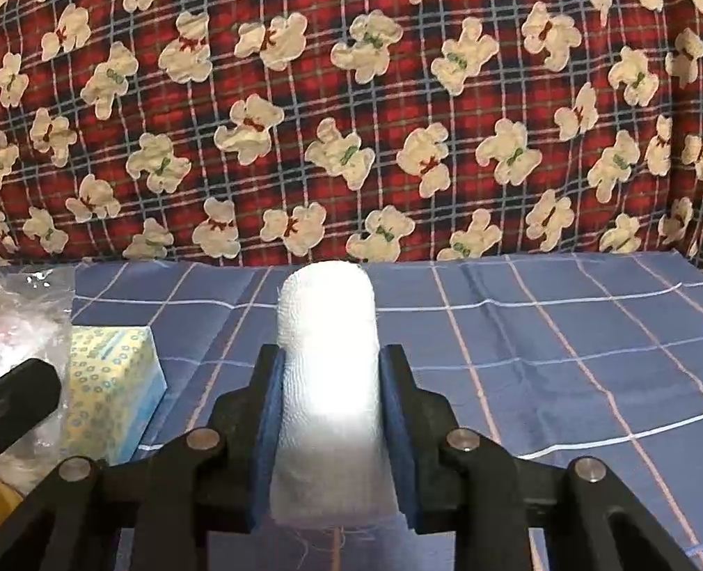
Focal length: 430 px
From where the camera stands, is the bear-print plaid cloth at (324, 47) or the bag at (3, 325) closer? bag
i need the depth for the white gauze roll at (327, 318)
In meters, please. 0.119
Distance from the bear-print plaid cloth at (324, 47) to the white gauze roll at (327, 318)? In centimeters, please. 35.2
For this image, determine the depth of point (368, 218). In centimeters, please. 46.7
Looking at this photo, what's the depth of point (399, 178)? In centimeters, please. 44.7
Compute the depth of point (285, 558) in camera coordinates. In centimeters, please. 16.4
